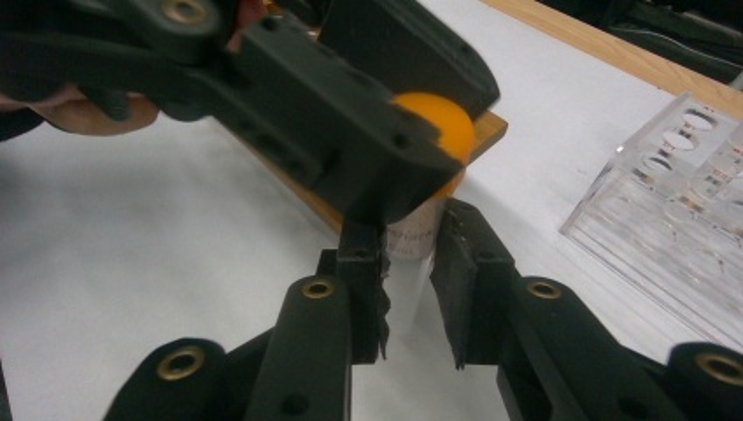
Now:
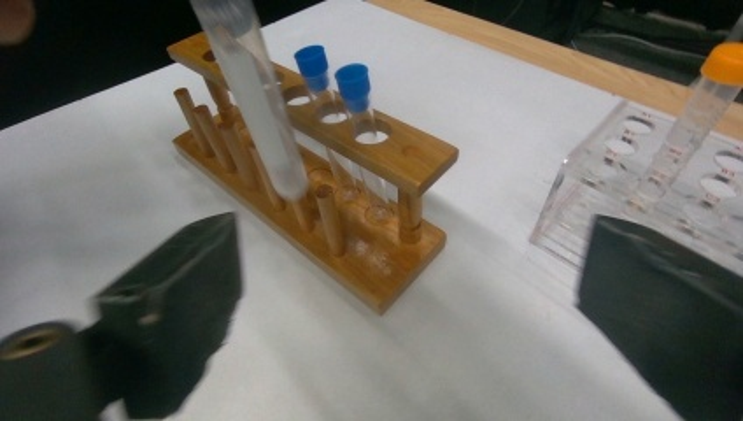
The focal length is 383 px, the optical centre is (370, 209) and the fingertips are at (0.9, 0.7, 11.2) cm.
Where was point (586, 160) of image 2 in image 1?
[640, 150]
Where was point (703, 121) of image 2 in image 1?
out of view
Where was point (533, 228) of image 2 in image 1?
[566, 218]
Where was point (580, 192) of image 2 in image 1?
[619, 186]
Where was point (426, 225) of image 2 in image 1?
[455, 201]
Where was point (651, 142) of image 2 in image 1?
[711, 140]
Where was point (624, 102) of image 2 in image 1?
[686, 94]
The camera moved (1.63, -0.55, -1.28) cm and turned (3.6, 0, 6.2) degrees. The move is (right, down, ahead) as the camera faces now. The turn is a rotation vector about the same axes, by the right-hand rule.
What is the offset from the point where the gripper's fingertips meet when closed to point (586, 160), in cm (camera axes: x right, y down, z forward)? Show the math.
In image 1: (640, 150)
Lens distortion: small
Corrected for the turn = (640, 150) rotated by (-3.6, 0, -6.2) degrees = (631, 146)
Disparity in x = 631 - 586 = 45 px
Pixels from centre = 631 - 370 = 261 px
Depth = (focal length * move right - pixels from centre * move ahead) / disparity = (383 * 1.63 - 261 * (-1.28)) / 45 = (624.29 - (-334.08)) / 45 = 958.37 / 45 = 21.3 cm
Right of the camera = (x - centre x) * depth / focal length = (586 - 370) * 21.3 / 383 = 12.0 cm
Down from the camera = (y - centre y) * depth / focal length = (160 - 209) * 21.3 / 383 = -2.7 cm
Offset = (right, down, depth) - fingertips = (12.0, -2.7, 21.3) - (0.9, 0.7, 11.2) = (11.1, -3.4, 10.1) cm
Between the fingers? no
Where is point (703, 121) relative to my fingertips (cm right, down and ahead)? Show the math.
In image 1: out of view, so can't triangulate
Depth by eye ~ 19.5 cm
Right of the camera = (x - centre x) * depth / focal length = (703 - 370) * 19.5 / 383 = 17.0 cm
Down from the camera = (y - centre y) * depth / focal length = (121 - 209) * 19.5 / 383 = -4.5 cm
Offset = (right, down, depth) - fingertips = (17.0, -4.5, 19.5) - (0.9, 0.7, 11.2) = (16.1, -5.2, 8.3) cm
Between the fingers? no
